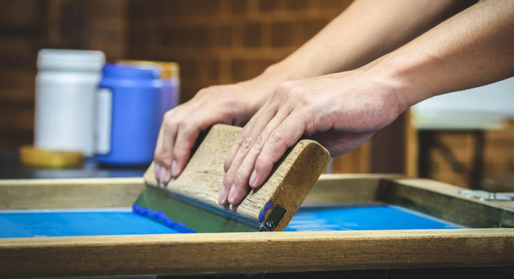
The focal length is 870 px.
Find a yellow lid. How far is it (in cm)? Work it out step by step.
Location: (50, 158)
Endpoints: (19, 155), (83, 160)
Span in pixels = √((83 - 19)² + (160 - 155)²) = 64 px
True span ≈ 9.3 cm
Distance from the camera = focal length · true span / span in pixels = 870 · 9.3 / 64 = 126.4 cm
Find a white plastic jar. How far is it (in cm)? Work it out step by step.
Location: (66, 99)
Endpoints: (62, 150), (70, 49)
Span in pixels = √((70 - 62)² + (150 - 49)²) = 101 px
True span ≈ 15.2 cm
Distance from the camera = focal length · true span / span in pixels = 870 · 15.2 / 101 = 130.9 cm
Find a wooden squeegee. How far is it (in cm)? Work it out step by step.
Location: (209, 181)
Endpoints: (136, 200), (324, 169)
Span in pixels = √((324 - 136)² + (200 - 169)²) = 191 px
True span ≈ 18.8 cm
Distance from the camera = focal length · true span / span in pixels = 870 · 18.8 / 191 = 85.6 cm
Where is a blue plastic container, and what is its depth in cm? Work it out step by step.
Location: (127, 115)
Endpoints: (122, 164), (132, 65)
Span in pixels = √((132 - 122)² + (164 - 65)²) = 100 px
True span ≈ 14.2 cm
Distance from the camera = focal length · true span / span in pixels = 870 · 14.2 / 100 = 123.5 cm
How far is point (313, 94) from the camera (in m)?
0.85
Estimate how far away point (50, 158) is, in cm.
126.9
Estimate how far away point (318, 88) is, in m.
0.85
